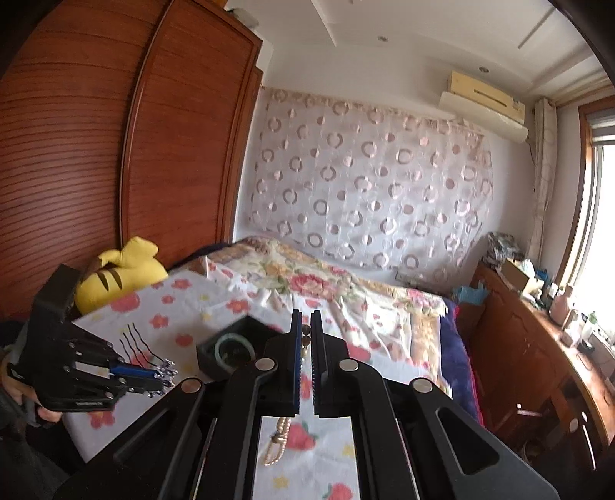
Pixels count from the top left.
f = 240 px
- which one is more distant the yellow plush toy at x=119, y=269 or the surface at x=374, y=134
= surface at x=374, y=134
- Between the surface at x=284, y=227 and the surface at x=404, y=403, which is nearer the lens?
= surface at x=404, y=403
- Report the point-to-point distance between the surface at x=278, y=243 and the yellow plush toy at x=119, y=269. Answer in m. Roughly is fine. Just the number.
= 1.1
- Report the depth value at the surface at x=484, y=303. Answer in m. Roughly is fine. Just the number.
= 1.4
- camera to the surface at x=278, y=243 distance pls
Answer in m. Roughly is fine. Just the number.
= 1.6
- How far into the scene is the surface at x=437, y=93, counting from the camera? Answer in m. Roughly is fine. Just the number.
= 1.5
- What's the distance to the surface at x=184, y=207 from the camera position? Answer in m. Roughly is fine. Just the number.
= 1.1
